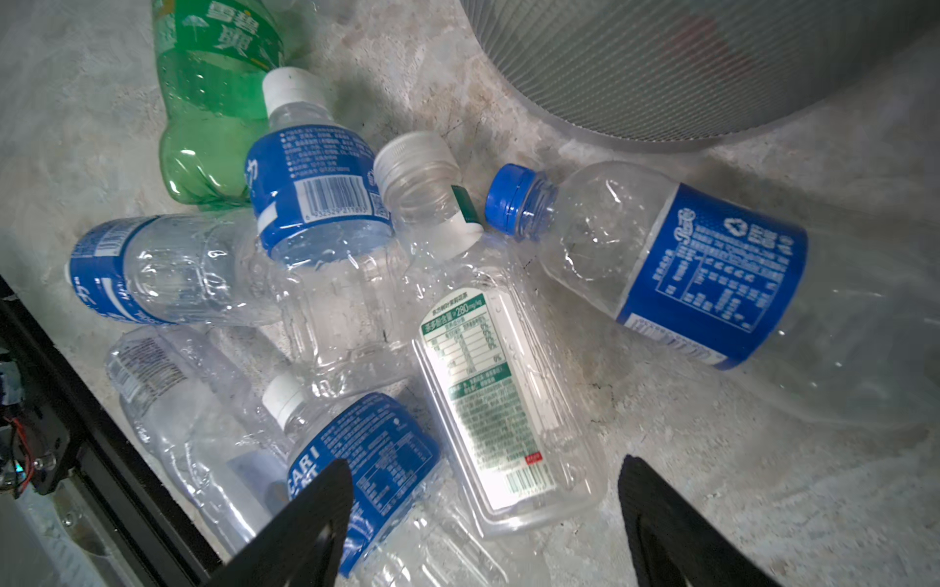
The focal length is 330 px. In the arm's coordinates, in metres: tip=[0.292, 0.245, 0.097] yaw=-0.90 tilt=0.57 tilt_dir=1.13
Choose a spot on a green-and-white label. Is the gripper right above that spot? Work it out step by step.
Green-and-white label: at (488, 387)
Spot straight below the gripper: (499, 438)
Offset right in the picture ≈ -0.003 m
Offset up in the picture ≈ 0.017 m
Picture right, in the arm's axes = (cos(yaw), sin(yaw)) = (cos(-0.90), sin(-0.90)) = (0.622, -0.783)
Picture up, in the arm's axes = (-sin(yaw), cos(yaw)) = (0.783, 0.622)
Move = offset right × picture right + offset up × picture up = -0.003 × (0.622, -0.783) + 0.017 × (0.783, 0.622) = (0.011, 0.013) m
New position = tip + move = (0.292, 0.245) + (0.011, 0.013) = (0.303, 0.258) m
Distance to move = √(0.011² + 0.013²) = 0.017 m
Lined up (within 0.02 m)? 0.017 < 0.02, so yes
